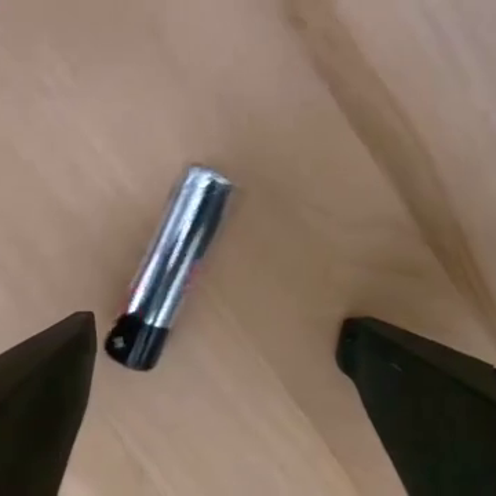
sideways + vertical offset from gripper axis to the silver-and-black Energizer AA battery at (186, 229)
Left 0.011m / up 0.026m
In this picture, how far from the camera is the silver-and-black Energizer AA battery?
0.100m
